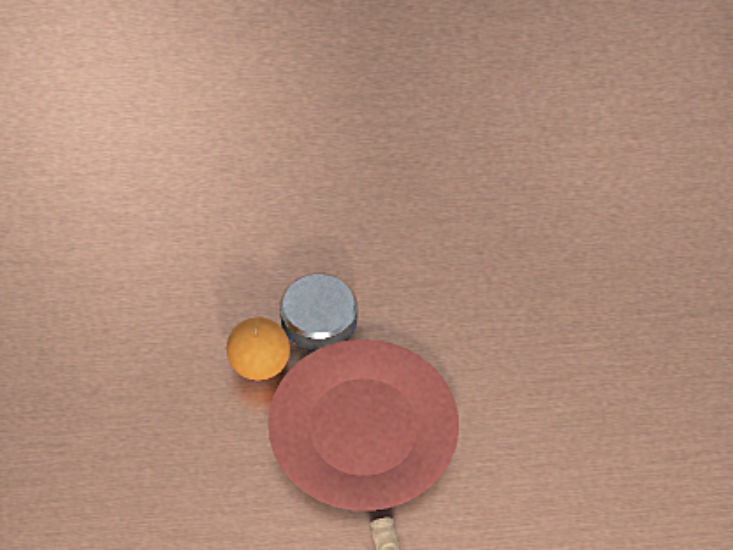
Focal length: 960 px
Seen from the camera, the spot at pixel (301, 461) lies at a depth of 0.963 m.
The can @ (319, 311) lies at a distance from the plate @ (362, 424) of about 0.133 m.
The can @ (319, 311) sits 1.039 m from the camera.
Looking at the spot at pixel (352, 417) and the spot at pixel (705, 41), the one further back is the spot at pixel (705, 41).
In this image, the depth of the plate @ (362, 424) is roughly 0.997 m.
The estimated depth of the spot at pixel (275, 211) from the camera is 1.162 m.
